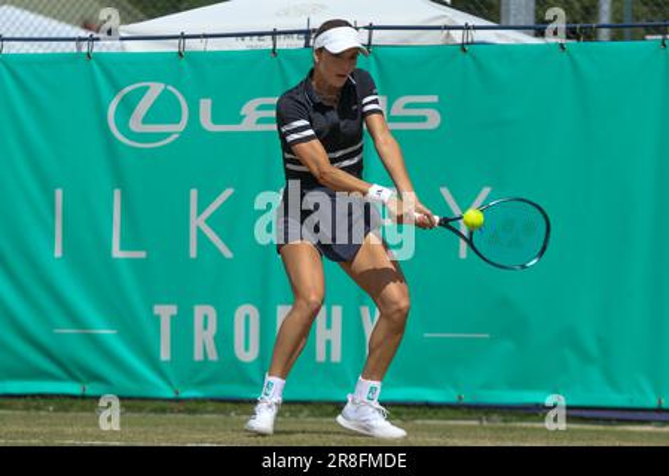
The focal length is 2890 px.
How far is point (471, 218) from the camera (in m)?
12.858
